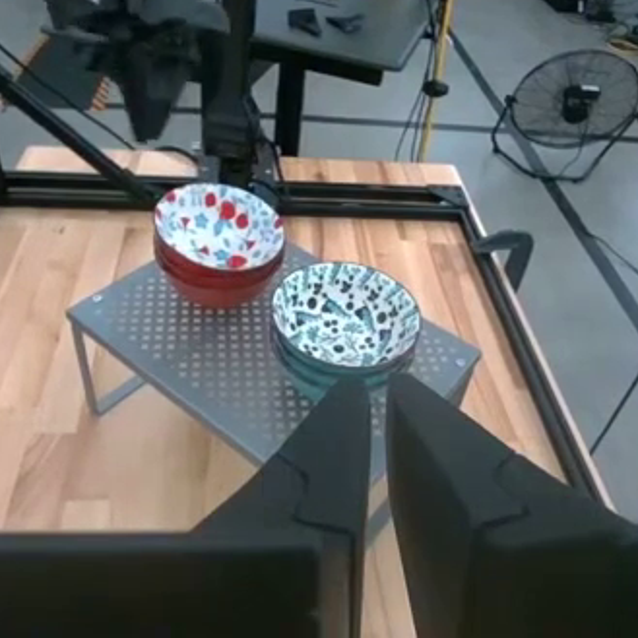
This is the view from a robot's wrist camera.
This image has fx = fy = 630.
The teal-patterned bowls at (346,319) — how far ahead of the fingertips along the approach axis, in cm? Number only. -> 36.1
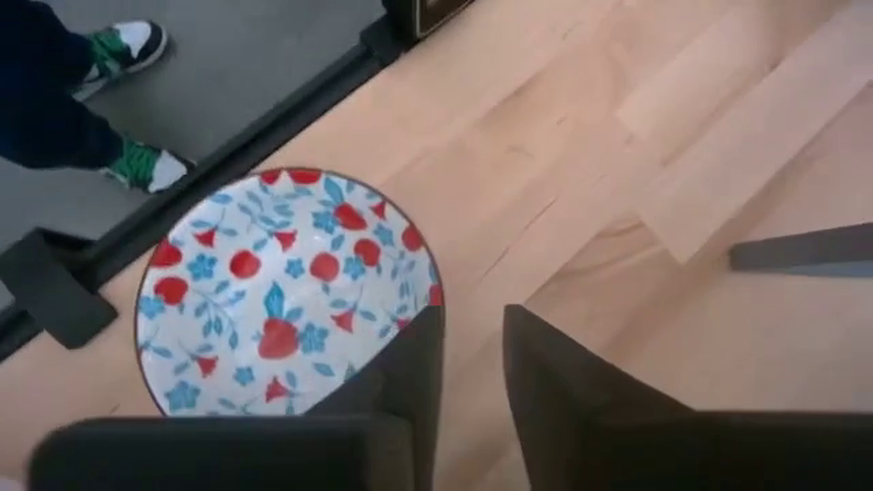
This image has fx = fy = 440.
The red-patterned bowl at (280,292) — how far ahead of the fingertips along the approach axis, in cm? Number only. -> 9.4
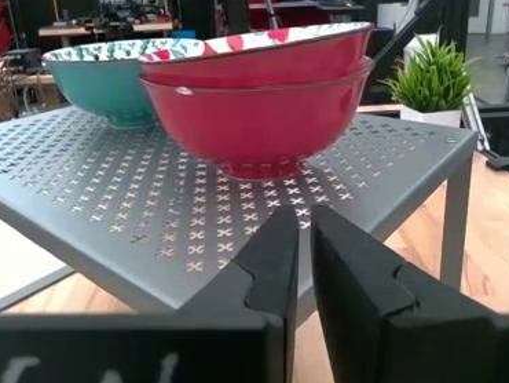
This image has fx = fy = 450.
The stand at (165,188) — how far ahead of the fingertips along the approach axis, in cm? Number only. -> 10.7
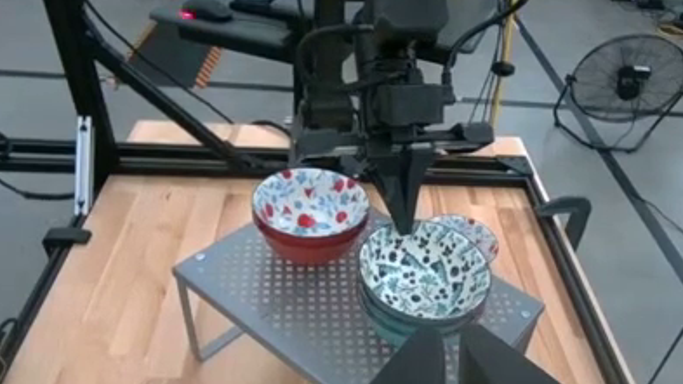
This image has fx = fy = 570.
The teal bowl at (426,270) — how far ahead of the fingertips along the approach axis, in cm? Number only. -> 36.6
